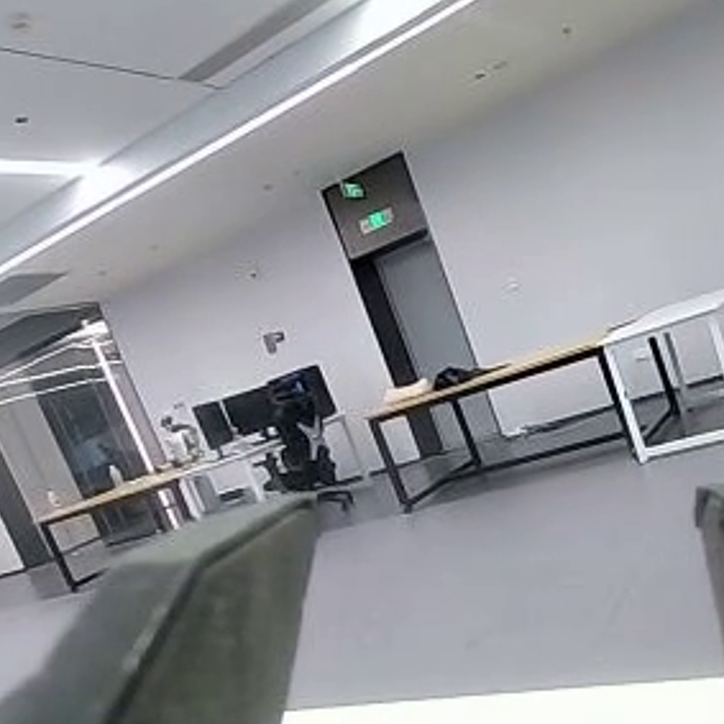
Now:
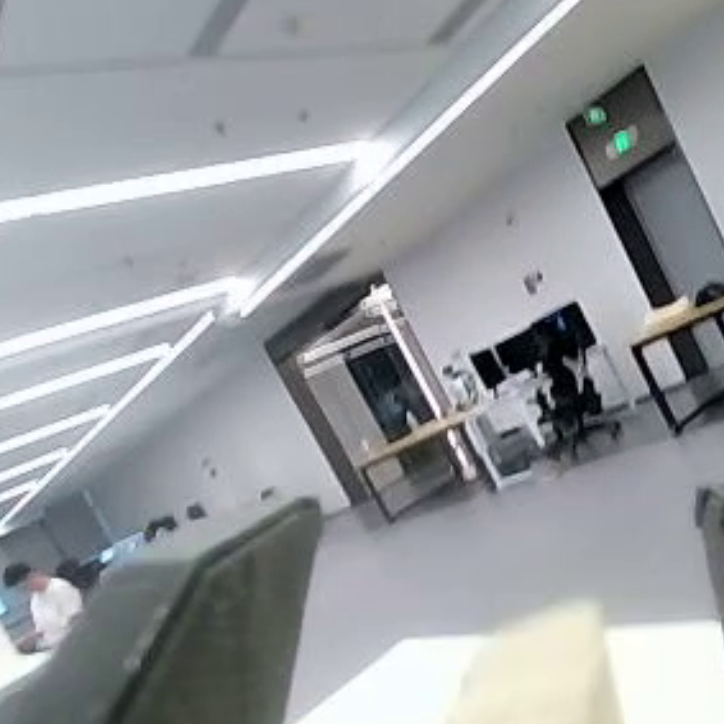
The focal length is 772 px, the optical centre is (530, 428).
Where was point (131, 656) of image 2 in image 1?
on the gripper
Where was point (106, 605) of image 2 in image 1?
on the gripper
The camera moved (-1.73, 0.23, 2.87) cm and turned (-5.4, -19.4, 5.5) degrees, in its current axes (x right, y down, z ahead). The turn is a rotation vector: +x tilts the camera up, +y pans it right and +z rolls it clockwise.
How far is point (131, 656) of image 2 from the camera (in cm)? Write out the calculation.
Same point in image 1: it moves with the camera, so can't triangulate
Estimated depth ≈ 6.3 cm
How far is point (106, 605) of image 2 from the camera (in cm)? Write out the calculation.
Same point in image 1: it moves with the camera, so can't triangulate
Estimated depth ≈ 7.0 cm
